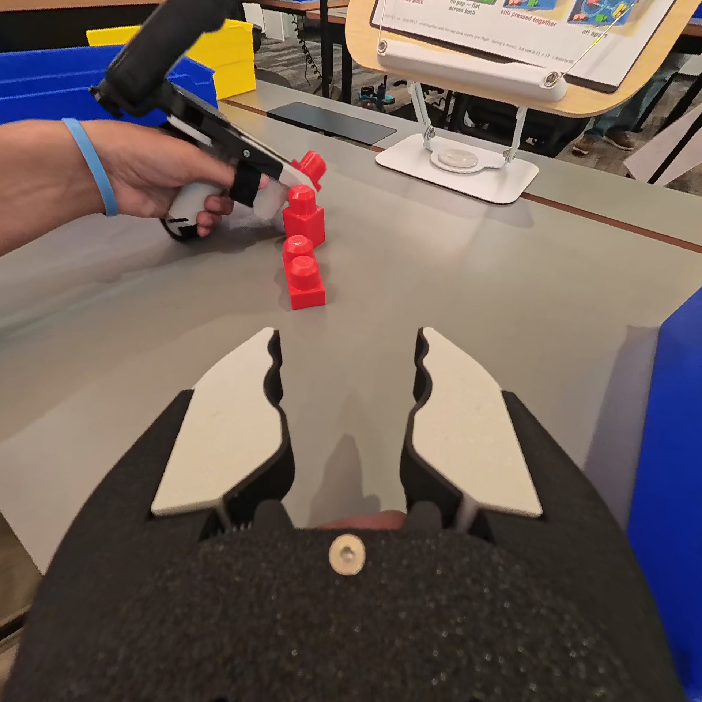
point [504, 9] z-depth (cm) ... 29.6
less depth (point [275, 432] vs point [399, 45]) ... point [275, 432]
greater camera distance (point [40, 61], point [153, 407]) ... point [40, 61]
larger camera distance point [68, 501] or point [324, 288] ... point [324, 288]
line length point [275, 432] to point [153, 407] (cm) ... 18.2
